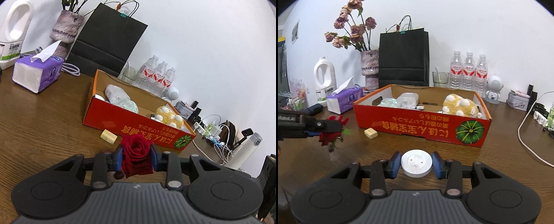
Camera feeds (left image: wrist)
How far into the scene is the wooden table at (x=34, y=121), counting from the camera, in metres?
Roughly 0.182 m.
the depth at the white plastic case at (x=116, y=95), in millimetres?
Roughly 384 mm.
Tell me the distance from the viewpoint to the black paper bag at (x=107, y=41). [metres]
Roughly 0.471 m.
